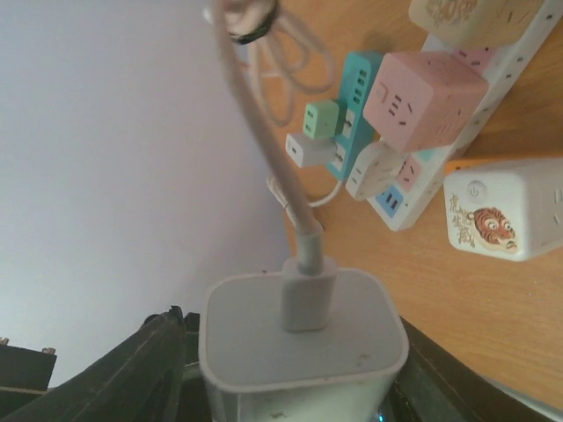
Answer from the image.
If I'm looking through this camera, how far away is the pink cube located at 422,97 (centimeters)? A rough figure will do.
I'd say 24 cm.

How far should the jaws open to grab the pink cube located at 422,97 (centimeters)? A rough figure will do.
My estimate is 8 cm.

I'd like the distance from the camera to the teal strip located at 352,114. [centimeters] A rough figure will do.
41 cm or so.

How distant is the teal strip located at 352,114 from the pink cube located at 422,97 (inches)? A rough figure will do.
About 7 in.

